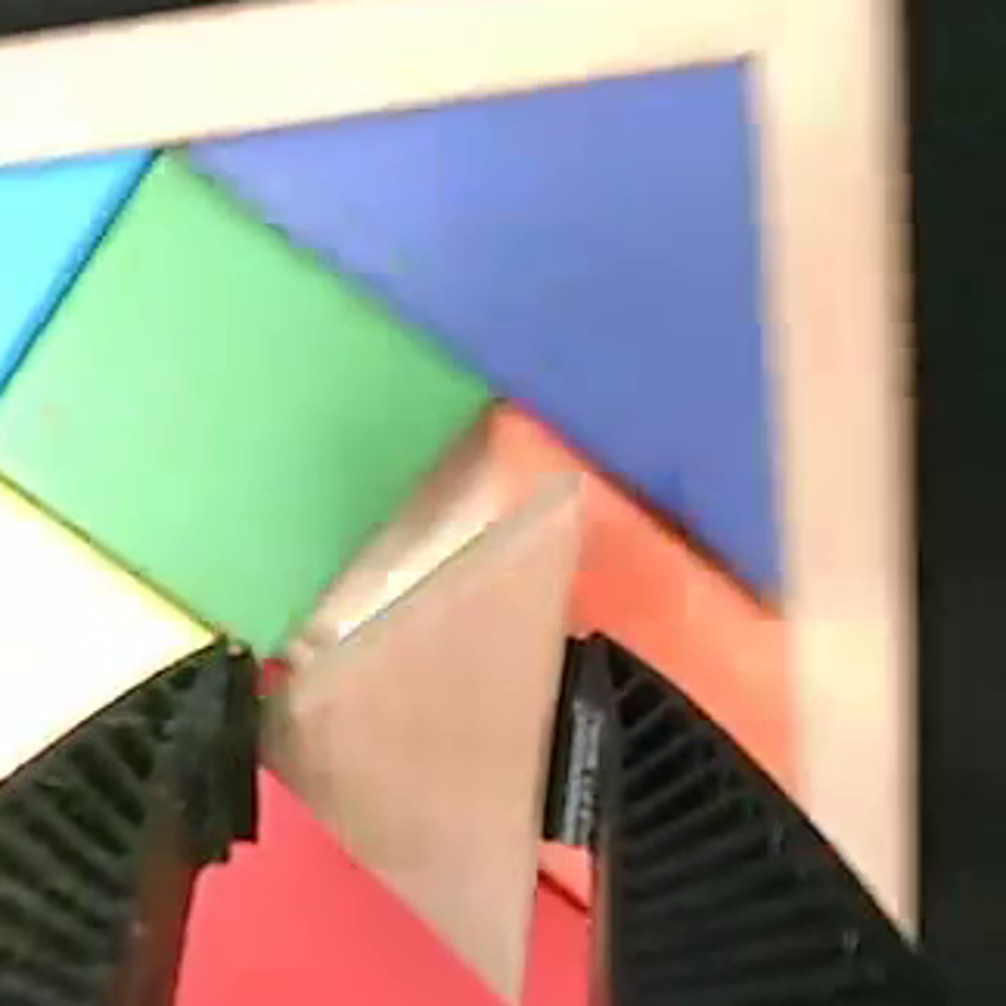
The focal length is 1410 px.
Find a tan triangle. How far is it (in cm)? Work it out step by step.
Position in the image: (436, 787)
Edge pixels: (269, 706), (546, 740)
Size in pixels = √((546 - 269)² + (740 - 706)²) = 279 px
Actual size ≈ 2.6 cm
Depth = focal length × actual size / size in pixels = 1410 × 2.6 / 279 = 13.1 cm
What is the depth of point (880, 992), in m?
0.090
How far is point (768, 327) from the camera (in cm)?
13.3
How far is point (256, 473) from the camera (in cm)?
14.4
